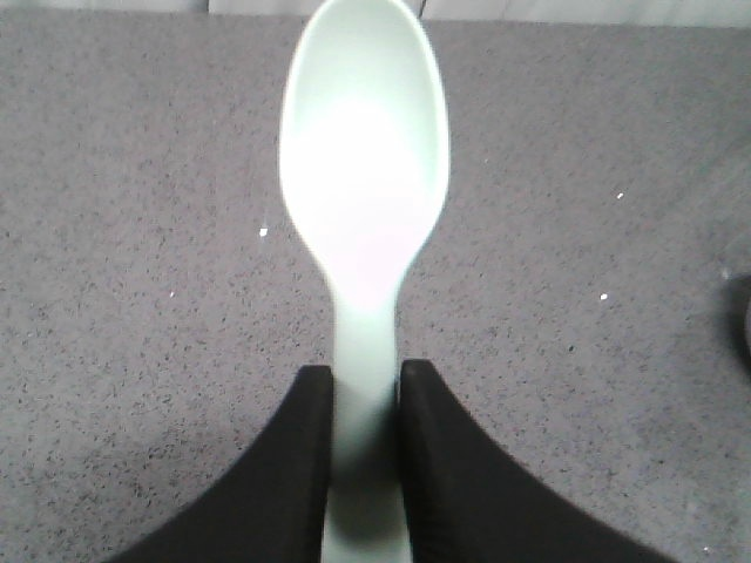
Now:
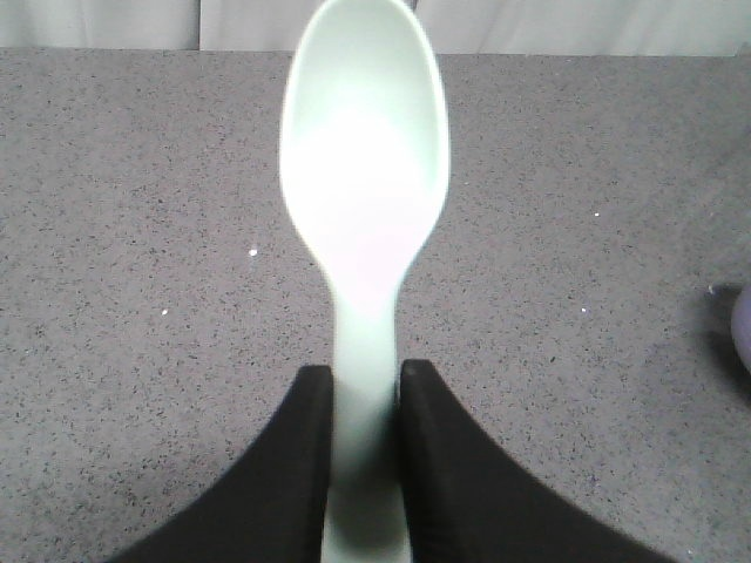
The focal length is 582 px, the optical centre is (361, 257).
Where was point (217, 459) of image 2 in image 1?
[225, 448]
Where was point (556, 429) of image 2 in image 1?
[573, 421]
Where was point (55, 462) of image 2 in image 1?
[59, 451]
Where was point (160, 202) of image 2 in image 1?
[167, 176]
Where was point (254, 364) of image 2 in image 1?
[263, 350]
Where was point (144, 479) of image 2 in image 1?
[151, 468]
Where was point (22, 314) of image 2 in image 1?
[25, 295]
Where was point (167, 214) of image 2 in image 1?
[174, 189]
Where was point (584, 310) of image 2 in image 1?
[605, 297]
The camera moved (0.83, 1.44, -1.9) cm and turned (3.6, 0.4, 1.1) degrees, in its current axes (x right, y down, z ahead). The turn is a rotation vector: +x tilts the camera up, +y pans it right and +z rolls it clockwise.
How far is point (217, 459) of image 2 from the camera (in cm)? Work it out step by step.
Same point in image 1: (225, 448)
Lens distortion: small
Without the rotation = (225, 448) rotated by (-3.6, -0.4, -1.1) degrees = (222, 492)
Disparity in y = 492 - 459 = 33 px
Pixels from centre = 492 - 257 = 235 px
Depth = (focal length × move down - pixels from centre × move ahead) / disparity = (582 × 1.44 - 235 × (-1.9)) / 33 = (838.08 - (-446.5)) / 33 = 1284.58 / 33 = 38.9 cm
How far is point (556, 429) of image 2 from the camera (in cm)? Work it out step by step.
Same point in image 1: (573, 421)
Lens distortion: small
Without the rotation = (573, 421) rotated by (-3.6, -0.4, -1.1) degrees = (576, 457)
Disparity in y = 457 - 429 = 28 px
Pixels from centre = 457 - 257 = 200 px
Depth = (focal length × move down - pixels from centre × move ahead) / disparity = (582 × 1.44 - 200 × (-1.9)) / 28 = (838.08 - (-380)) / 28 = 1218.08 / 28 = 43.5 cm
